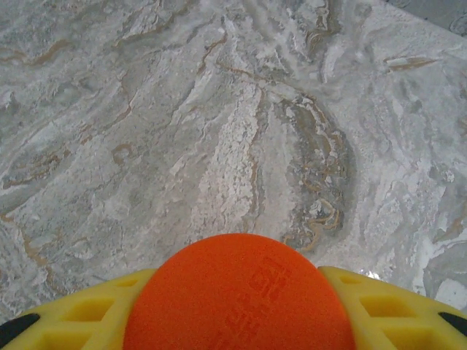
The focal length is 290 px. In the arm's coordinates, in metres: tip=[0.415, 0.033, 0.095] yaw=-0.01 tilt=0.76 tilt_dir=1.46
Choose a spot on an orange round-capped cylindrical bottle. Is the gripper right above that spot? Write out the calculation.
Orange round-capped cylindrical bottle: at (241, 284)
Spot straight below the gripper: (237, 283)
Gap right in the picture ≈ -0.002 m
Gap up in the picture ≈ 0.001 m
Picture right, in the arm's axes = (cos(yaw), sin(yaw)) = (cos(-0.01), sin(-0.01)) = (1.000, -0.010)
Picture up, in the arm's axes = (-sin(yaw), cos(yaw)) = (0.010, 1.000)
Move = gap right * picture right + gap up * picture up = -0.002 * (1.000, -0.010) + 0.001 * (0.010, 1.000) = (-0.002, 0.001) m
Goal = tip + move = (0.415, 0.033) + (-0.002, 0.001) = (0.413, 0.034) m
Length of the move = sqrt((-0.002)^2 + 0.001^2) = 0.002 m
Lined up (within 0.02 m)? 0.002 < 0.02, so yes
